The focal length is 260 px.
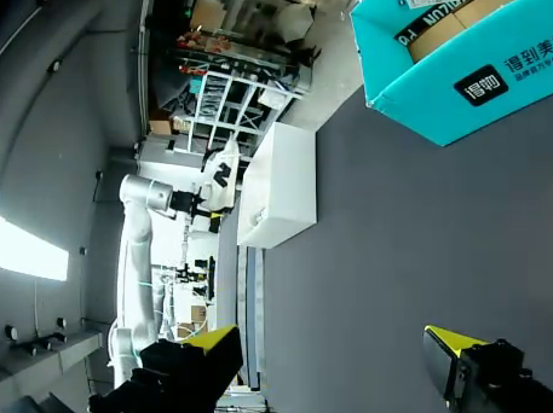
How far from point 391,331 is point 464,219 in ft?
0.75

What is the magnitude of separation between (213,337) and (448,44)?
0.29m

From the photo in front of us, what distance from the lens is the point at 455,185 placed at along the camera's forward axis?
0.30 m

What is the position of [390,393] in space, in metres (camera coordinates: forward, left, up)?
(0.322, -0.184, -0.328)

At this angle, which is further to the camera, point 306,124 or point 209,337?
point 306,124

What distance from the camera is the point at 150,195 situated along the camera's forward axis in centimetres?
80.6

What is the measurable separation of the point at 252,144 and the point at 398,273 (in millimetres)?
4980

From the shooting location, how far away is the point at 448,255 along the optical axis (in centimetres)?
29.1

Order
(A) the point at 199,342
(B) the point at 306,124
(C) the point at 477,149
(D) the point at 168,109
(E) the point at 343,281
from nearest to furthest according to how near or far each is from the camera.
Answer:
(A) the point at 199,342 < (C) the point at 477,149 < (E) the point at 343,281 < (B) the point at 306,124 < (D) the point at 168,109

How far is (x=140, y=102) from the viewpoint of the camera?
4.19 m

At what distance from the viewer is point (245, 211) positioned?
100.6 cm

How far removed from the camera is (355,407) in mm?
394

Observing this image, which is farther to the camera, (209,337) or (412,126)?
(412,126)

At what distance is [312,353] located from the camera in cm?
59.3

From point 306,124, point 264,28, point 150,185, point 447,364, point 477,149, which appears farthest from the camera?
point 264,28

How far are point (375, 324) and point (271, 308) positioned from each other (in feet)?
1.95

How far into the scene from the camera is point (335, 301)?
1.766 ft

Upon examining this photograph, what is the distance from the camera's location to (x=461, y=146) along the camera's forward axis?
29.4 cm

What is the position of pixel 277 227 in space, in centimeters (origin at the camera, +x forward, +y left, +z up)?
(73.2, -0.3, -6.1)

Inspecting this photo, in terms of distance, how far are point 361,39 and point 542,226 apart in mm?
381

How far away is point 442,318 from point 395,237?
6.54 inches

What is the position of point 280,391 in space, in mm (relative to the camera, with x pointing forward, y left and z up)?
(775, 23, -691)

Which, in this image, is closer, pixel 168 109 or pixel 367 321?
pixel 367 321
